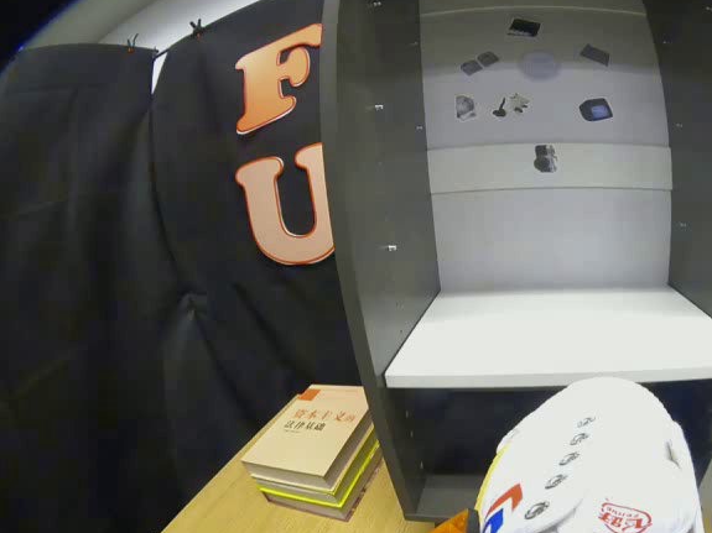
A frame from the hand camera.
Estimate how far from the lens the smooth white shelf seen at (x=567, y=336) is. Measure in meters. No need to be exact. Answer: roughly 0.34 meters
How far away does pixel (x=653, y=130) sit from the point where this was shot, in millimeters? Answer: roughly 434 millimeters
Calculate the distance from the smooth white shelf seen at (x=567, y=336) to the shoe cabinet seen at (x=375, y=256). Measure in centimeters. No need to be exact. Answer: roughly 20 centimeters
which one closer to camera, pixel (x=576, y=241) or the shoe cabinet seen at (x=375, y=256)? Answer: the shoe cabinet seen at (x=375, y=256)
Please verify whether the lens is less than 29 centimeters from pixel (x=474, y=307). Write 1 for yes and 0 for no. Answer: 0
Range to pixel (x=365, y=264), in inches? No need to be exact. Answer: roughly 13 inches
